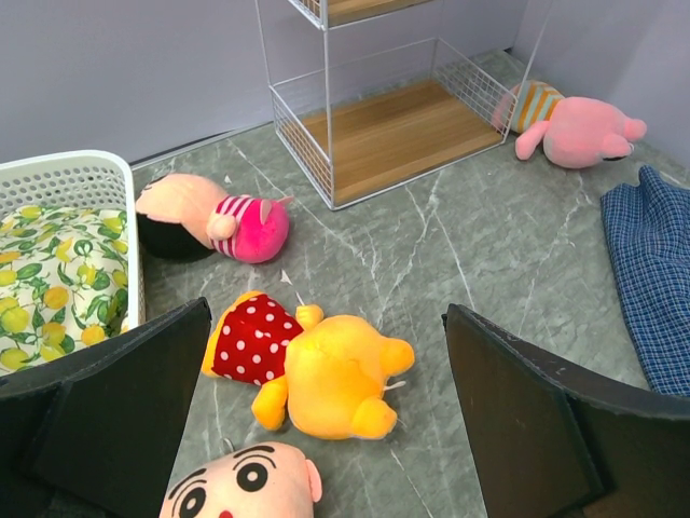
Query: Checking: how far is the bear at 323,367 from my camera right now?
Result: 0.355 metres.
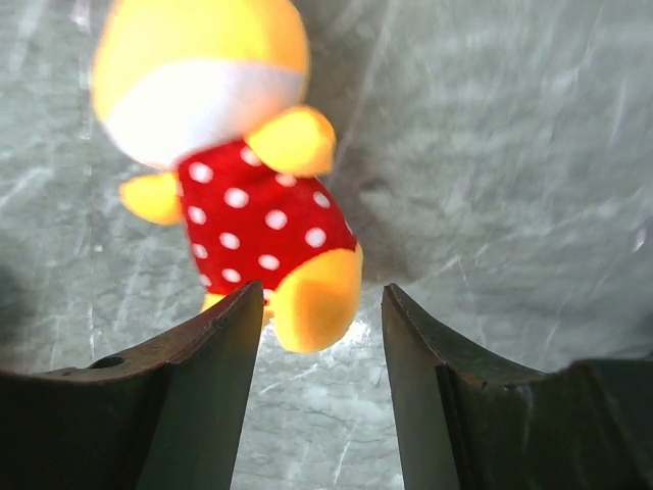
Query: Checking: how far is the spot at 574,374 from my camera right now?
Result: 0.035 metres.
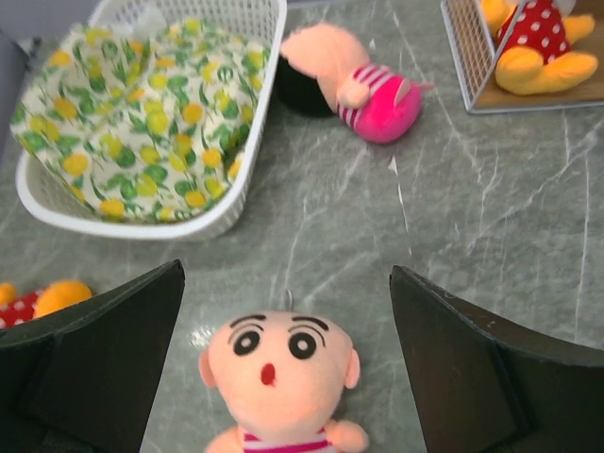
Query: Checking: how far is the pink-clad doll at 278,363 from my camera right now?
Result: 0.273 metres.
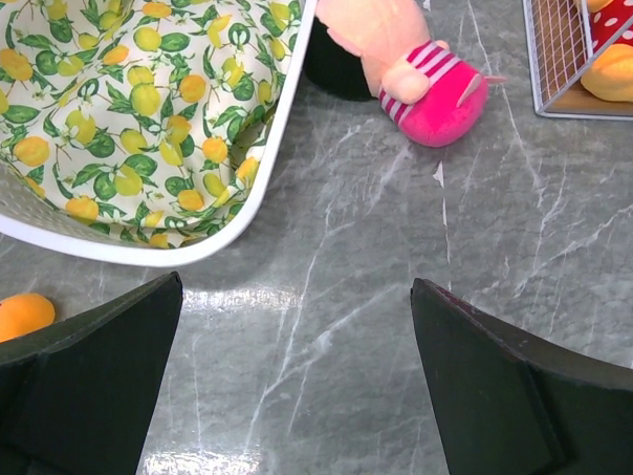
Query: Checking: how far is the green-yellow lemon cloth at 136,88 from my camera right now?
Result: 0.306 metres.
